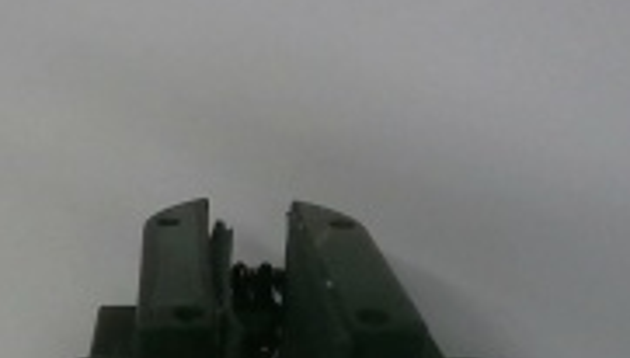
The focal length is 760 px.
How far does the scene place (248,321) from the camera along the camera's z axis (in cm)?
9.6

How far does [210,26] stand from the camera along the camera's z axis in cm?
15.5

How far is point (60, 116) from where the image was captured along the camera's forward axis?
14.3 cm

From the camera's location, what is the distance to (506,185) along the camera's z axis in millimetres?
138

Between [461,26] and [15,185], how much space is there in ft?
0.30

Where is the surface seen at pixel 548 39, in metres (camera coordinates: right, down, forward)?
(0.043, -0.026, 0.155)

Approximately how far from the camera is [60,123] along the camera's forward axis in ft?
0.47

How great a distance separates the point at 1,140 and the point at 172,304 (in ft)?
0.26

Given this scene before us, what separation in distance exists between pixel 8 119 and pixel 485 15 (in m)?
0.10

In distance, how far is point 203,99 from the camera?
0.15 meters

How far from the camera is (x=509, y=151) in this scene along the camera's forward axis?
0.14 metres

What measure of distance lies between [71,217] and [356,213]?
5.1 cm

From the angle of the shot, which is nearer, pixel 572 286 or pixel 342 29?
pixel 572 286

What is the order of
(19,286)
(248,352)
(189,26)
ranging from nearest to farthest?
(248,352) < (19,286) < (189,26)

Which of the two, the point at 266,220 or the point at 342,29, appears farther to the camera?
the point at 342,29

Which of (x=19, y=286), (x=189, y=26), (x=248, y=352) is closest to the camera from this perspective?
(x=248, y=352)

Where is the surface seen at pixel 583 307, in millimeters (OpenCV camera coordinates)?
(41, 20, 126)

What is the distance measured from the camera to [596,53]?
153mm

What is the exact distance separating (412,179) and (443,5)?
41 mm

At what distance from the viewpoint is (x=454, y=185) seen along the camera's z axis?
13.8 centimetres

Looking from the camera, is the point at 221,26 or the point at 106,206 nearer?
the point at 106,206

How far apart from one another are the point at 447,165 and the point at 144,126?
0.06 m

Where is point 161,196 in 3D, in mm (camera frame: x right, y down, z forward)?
(-28, 3, 135)
